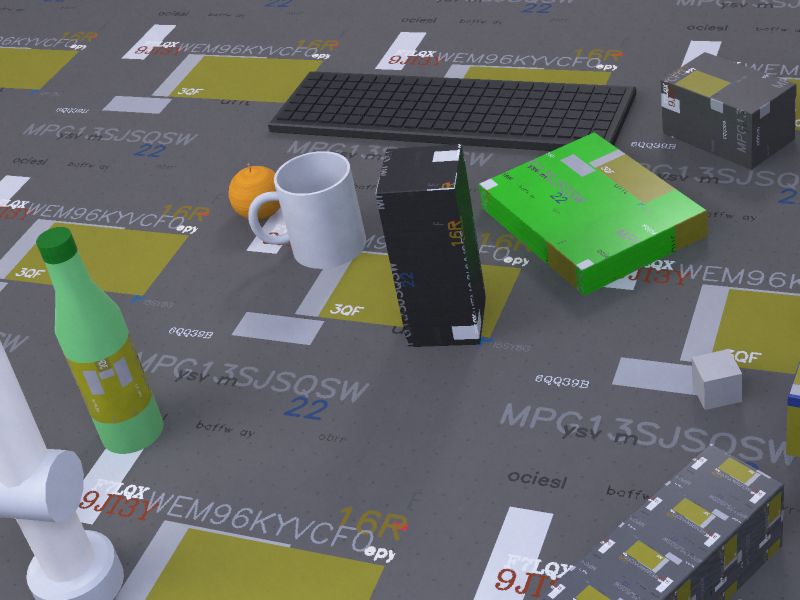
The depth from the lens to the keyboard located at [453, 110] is 1.57 m.
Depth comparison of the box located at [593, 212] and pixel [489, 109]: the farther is pixel [489, 109].
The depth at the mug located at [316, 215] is 1.35 m.
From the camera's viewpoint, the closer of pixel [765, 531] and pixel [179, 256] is pixel [765, 531].
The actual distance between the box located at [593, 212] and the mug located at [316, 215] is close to 0.29 m.
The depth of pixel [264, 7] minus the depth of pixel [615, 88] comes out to 0.37 m.
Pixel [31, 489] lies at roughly 0.98 m from the camera.
